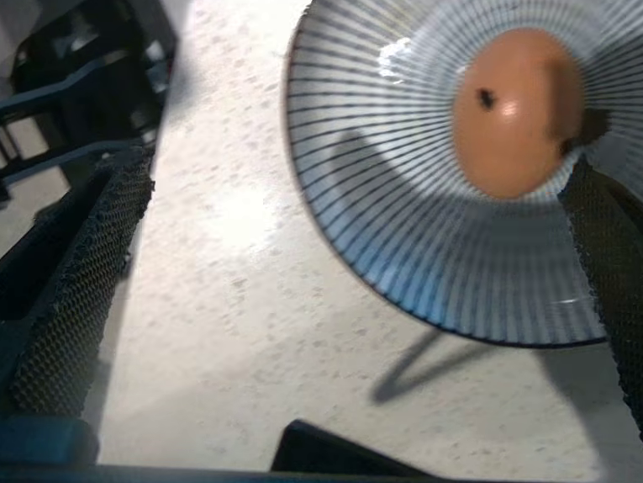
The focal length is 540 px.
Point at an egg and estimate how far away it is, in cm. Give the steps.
Position in the image: (516, 111)
Opposite edges: (467, 180), (563, 45)
Size in pixels = √((563 - 467)² + (180 - 45)²) = 166 px
True size ≈ 5.2 cm
Distance = focal length · true size / size in pixels = 540 · 5.2 / 166 = 16.9 cm
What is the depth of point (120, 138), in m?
0.884
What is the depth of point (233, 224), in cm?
26.0
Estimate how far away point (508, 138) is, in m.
0.173
